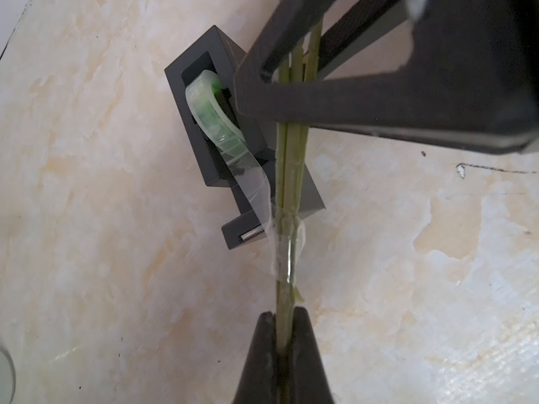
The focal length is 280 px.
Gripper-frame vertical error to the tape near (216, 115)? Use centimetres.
Up by 4.9 cm.

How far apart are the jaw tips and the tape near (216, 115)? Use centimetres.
9.4 cm.

